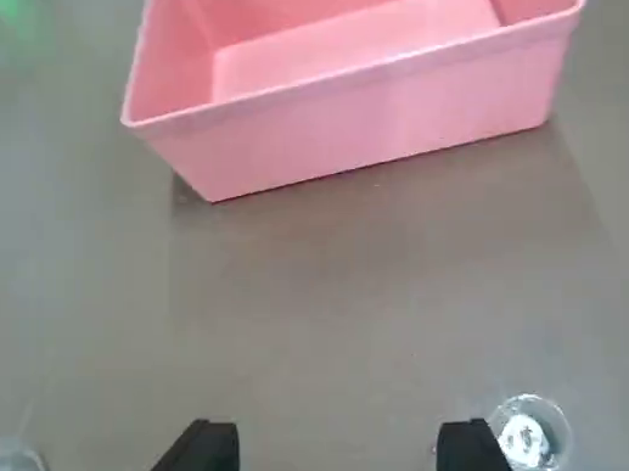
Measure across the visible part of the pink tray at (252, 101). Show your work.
Physical size ≈ 31.3 cm
Edges: (127, 93), (552, 93)
Apparent size = 552 - 127 = 425 px
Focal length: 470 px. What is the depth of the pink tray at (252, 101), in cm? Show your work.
Depth = focal length * physical size / apparent size = 470 * 31.3 / 425 = 34.6 cm
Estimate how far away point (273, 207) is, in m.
0.397
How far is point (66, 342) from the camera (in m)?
0.372
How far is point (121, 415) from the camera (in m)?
0.332
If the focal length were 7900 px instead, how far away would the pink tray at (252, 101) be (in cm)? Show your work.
Depth = focal length * physical size / apparent size = 7900 * 31.3 / 425 = 581.8 cm
